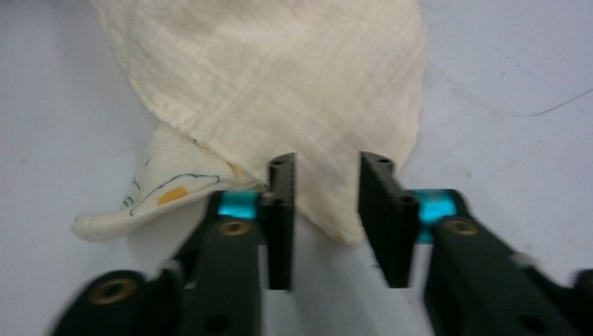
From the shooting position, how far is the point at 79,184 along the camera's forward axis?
0.487ft

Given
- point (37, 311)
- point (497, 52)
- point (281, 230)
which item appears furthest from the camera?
point (497, 52)

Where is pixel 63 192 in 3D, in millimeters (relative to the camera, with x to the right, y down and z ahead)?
(-113, 12, 147)

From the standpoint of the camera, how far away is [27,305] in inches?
4.80

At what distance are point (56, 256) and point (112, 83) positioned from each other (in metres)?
0.103

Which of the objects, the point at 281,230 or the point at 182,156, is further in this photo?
the point at 182,156

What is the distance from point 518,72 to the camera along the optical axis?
15.9cm

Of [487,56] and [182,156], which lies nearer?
[182,156]

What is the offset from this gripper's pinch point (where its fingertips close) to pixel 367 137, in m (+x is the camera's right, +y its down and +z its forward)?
(0.020, -0.019, 0.013)

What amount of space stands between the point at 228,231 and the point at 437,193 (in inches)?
2.12

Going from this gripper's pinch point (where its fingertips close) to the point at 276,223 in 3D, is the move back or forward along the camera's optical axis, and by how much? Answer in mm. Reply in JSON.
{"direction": "back", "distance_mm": 40}

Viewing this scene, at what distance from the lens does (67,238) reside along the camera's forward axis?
13.4 cm

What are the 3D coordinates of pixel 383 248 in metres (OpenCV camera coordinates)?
(0.023, 0.021, 0.079)

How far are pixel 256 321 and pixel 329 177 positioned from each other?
7.2cm

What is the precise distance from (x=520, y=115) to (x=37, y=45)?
0.300 meters

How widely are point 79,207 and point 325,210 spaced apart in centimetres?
11.7

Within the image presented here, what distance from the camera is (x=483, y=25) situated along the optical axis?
0.179 metres

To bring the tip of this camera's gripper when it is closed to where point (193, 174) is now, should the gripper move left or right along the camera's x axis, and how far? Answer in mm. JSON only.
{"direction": "left", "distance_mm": 48}

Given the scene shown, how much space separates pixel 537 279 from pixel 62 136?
208 mm

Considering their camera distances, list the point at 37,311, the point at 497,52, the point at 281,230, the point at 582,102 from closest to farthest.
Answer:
the point at 281,230
the point at 37,311
the point at 582,102
the point at 497,52

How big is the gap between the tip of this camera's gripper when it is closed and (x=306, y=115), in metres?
0.032

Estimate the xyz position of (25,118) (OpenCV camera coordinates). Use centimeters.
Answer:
(-15.6, -2.9, 17.5)

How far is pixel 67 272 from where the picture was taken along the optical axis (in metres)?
0.127

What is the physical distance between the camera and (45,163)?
0.516 feet

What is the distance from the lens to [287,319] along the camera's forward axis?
0.362ft

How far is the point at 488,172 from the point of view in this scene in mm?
132

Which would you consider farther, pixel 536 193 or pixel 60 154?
pixel 60 154
